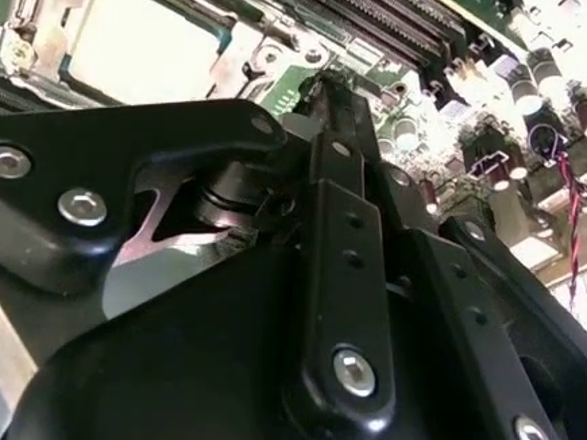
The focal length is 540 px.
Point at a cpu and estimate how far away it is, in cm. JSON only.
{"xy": [146, 45], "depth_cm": 16.7}
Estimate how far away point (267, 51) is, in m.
0.169
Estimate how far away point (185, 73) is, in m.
0.175
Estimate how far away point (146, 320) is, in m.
0.068
